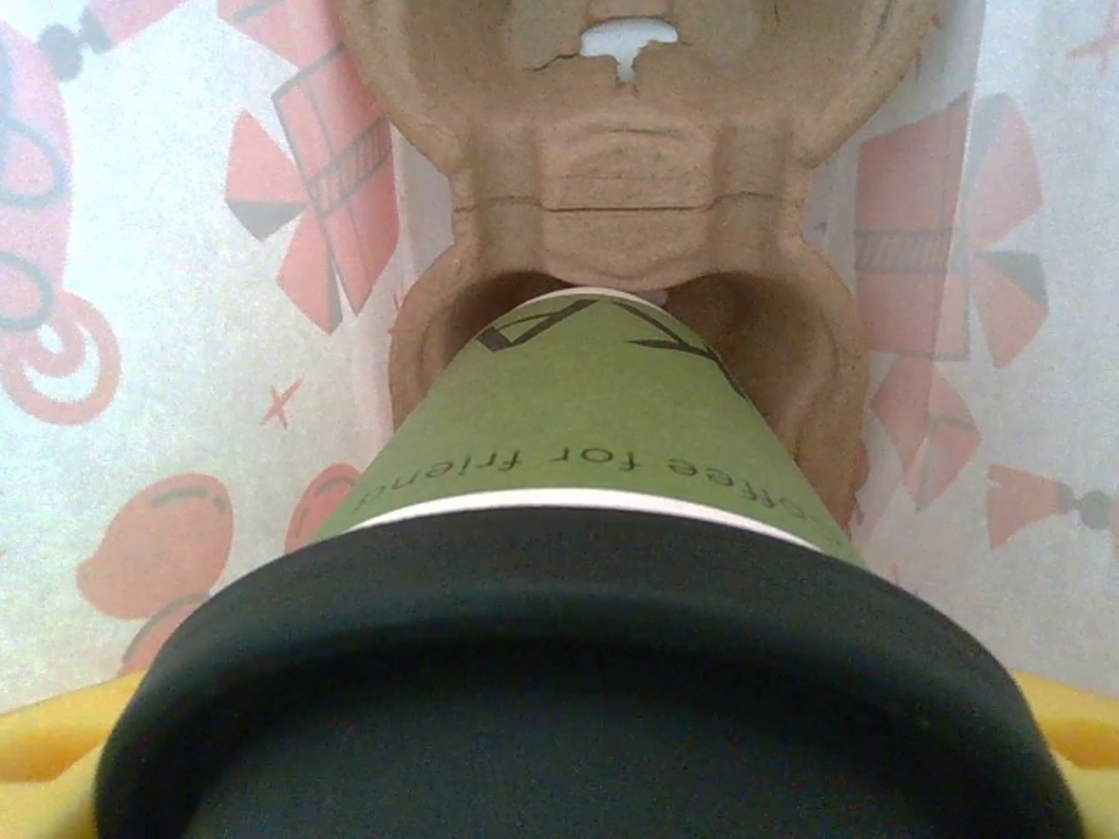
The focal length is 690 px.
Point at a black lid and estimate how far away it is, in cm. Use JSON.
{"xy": [495, 672], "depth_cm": 5.1}
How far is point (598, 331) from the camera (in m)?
0.11
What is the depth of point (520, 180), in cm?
13.9
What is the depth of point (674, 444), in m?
0.07
